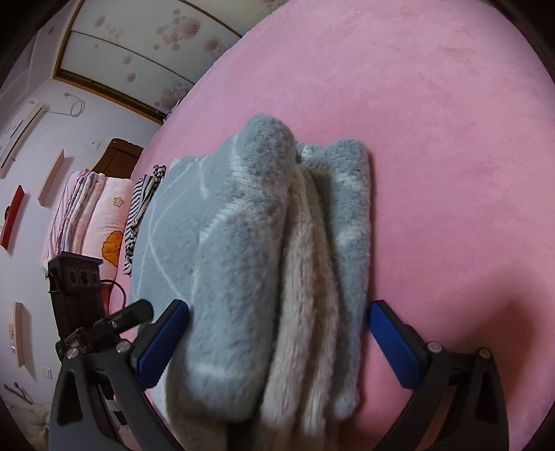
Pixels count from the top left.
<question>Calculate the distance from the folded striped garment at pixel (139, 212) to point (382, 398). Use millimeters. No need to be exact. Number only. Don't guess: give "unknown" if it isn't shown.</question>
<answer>580</answer>
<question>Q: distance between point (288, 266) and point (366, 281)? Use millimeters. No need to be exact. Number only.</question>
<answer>40</answer>
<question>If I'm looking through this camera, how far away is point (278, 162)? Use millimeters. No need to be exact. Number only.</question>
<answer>89</answer>
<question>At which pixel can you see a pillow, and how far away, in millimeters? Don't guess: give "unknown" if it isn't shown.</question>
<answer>(107, 217), 869 mm</answer>
